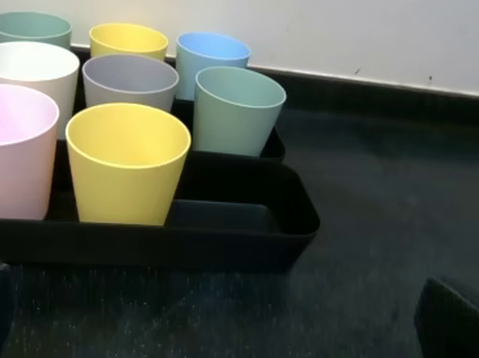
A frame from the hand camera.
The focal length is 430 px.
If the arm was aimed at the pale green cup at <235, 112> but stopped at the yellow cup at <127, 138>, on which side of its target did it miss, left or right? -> left
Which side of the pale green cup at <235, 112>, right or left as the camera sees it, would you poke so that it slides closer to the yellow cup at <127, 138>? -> right
